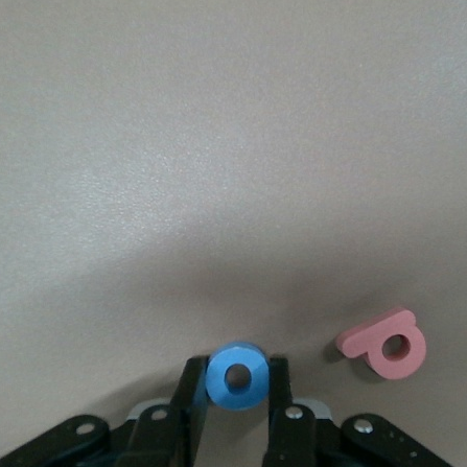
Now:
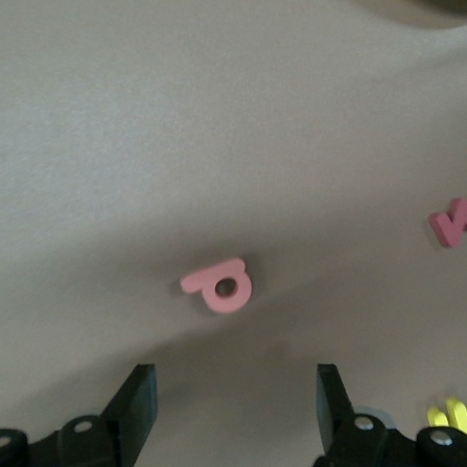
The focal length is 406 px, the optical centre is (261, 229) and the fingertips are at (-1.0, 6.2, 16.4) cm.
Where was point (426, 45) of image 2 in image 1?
out of view
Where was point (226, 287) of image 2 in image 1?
[391, 345]
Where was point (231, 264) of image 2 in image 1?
[399, 318]
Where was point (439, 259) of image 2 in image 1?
out of view
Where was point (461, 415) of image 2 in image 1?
out of view
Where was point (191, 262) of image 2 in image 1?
[348, 317]
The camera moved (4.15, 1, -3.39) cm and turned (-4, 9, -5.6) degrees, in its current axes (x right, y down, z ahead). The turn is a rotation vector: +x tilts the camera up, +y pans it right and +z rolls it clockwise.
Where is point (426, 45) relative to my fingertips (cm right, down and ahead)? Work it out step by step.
In image 1: out of view, so can't triangulate
Depth ≈ 23.4 cm
Right of the camera = (x − centre x) × depth / focal length = (426 − 261) × 23.4 / 406 = 9.5 cm
Down from the camera = (y − centre y) × depth / focal length = (45 − 229) × 23.4 / 406 = -10.6 cm
From the fingertips = (right, down, depth) − fingertips = (9.5, -10.6, 23.4) − (-1.0, 6.2, 16.4) = (10.5, -16.8, 7.0) cm
Between the fingers? no
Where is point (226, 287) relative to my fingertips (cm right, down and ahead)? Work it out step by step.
In image 1: (391, 345)
Lens distortion: small
With the camera's turn undone = (391, 345) rotated by (4, -9, 5.6) degrees = (312, 320)
Disparity in x = 312 − 226 = 86 px
Pixels from centre = 312 − 261 = 51 px
Depth = (focal length × move right − pixels from centre × move ahead) / disparity = (406 × 4.15 − 51 × (-3.39)) / 86 = (1684.9 − (-172.89)) / 86 = 1857.79 / 86 = 21.6 cm
Right of the camera = (x − centre x) × depth / focal length = (226 − 261) × 21.6 / 406 = -1.9 cm
Down from the camera = (y − centre y) × depth / focal length = (287 − 229) × 21.6 / 406 = 3.1 cm
From the fingertips = (right, down, depth) − fingertips = (-1.9, 3.1, 21.6) − (-1.0, 6.2, 16.4) = (-0.9, -3.1, 5.2) cm
Between the fingers? no
